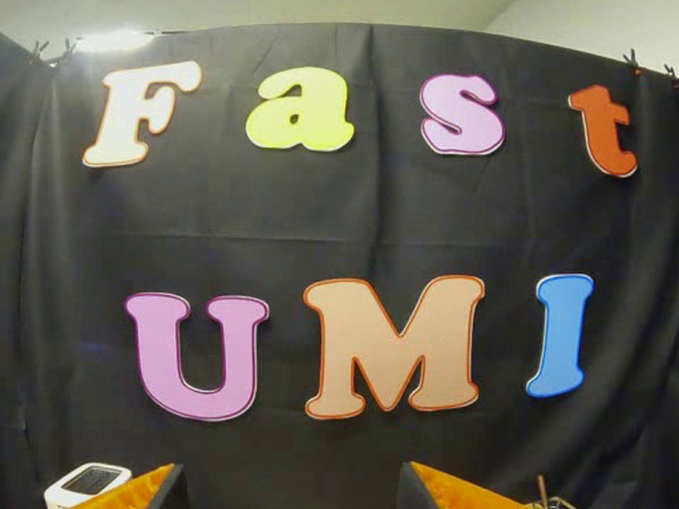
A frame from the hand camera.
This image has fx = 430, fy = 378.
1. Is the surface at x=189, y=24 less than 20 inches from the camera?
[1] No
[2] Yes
1
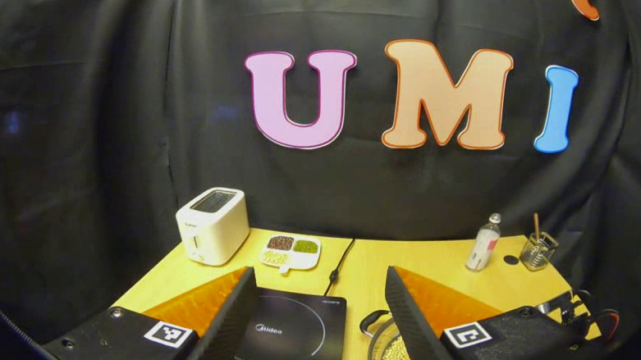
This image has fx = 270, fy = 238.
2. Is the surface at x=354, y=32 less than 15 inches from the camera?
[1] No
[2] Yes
1
